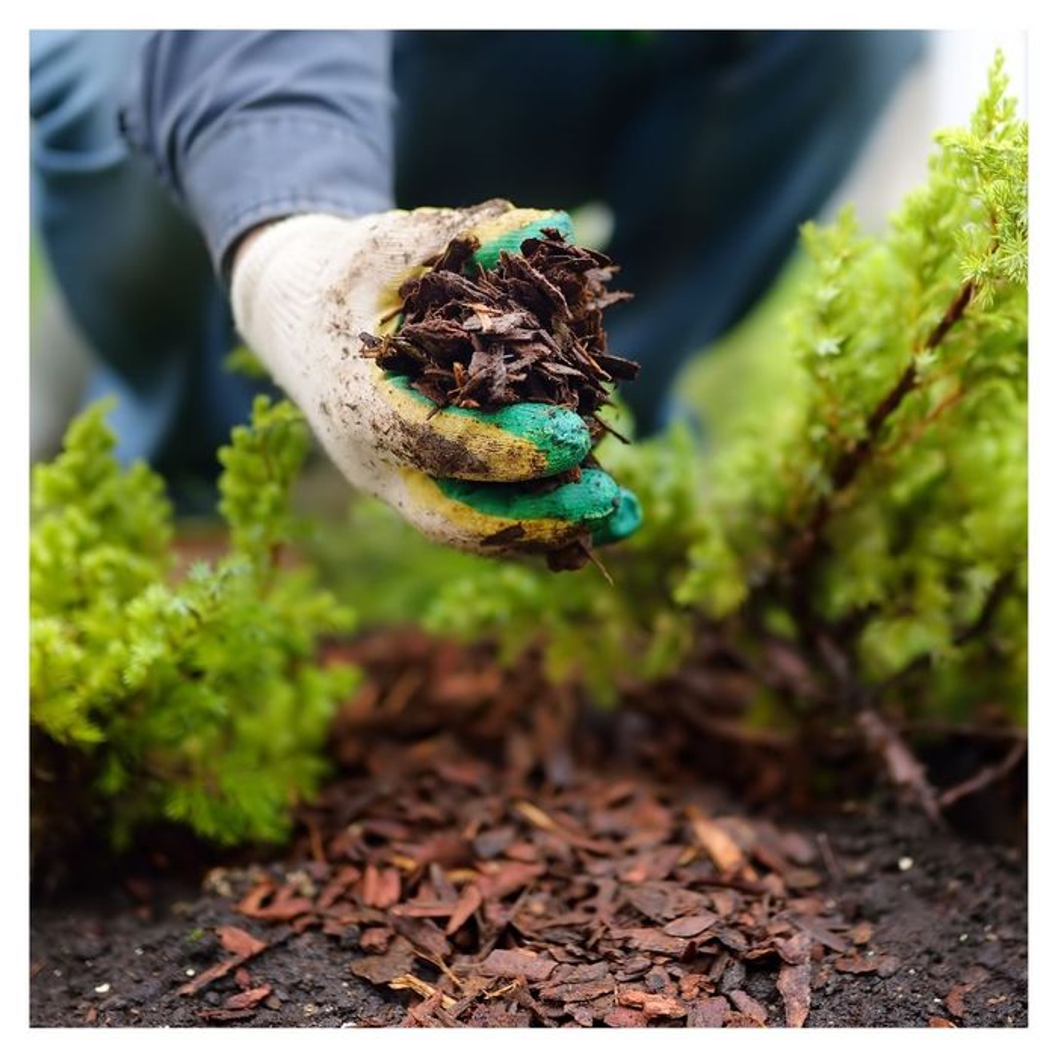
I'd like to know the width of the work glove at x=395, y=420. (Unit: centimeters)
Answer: Close to 13.2 cm.
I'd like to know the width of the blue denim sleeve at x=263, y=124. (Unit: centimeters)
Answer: Close to 12.6 cm.
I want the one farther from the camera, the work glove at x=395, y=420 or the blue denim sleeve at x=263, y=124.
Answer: It would be the blue denim sleeve.
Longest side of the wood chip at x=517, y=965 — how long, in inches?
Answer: around 1.2 in
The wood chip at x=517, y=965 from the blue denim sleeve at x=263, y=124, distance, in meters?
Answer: It comes to 0.396 m.
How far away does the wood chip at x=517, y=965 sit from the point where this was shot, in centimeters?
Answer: Depth: 66.8 cm.
